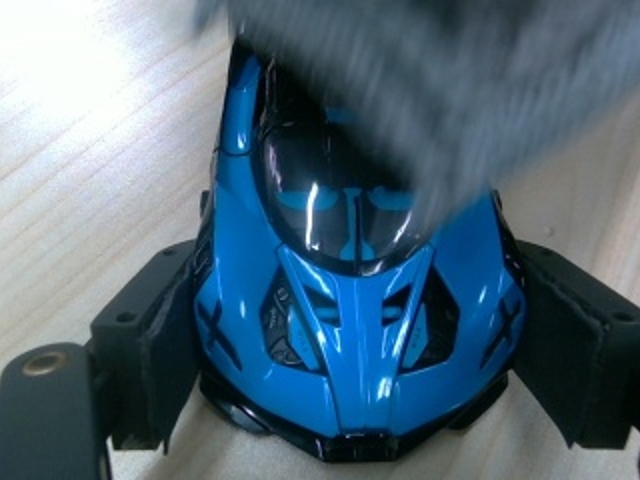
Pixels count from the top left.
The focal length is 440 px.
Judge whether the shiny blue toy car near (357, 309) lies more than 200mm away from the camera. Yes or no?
no
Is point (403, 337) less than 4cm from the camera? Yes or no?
no
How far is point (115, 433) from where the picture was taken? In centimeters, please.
Point (115, 433) sits about 6.5cm away.
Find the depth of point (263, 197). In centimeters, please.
Maybe 8.4cm.
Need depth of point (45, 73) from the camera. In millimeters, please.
It's 150mm away.
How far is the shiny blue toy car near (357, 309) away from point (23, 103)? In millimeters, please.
About 138mm.
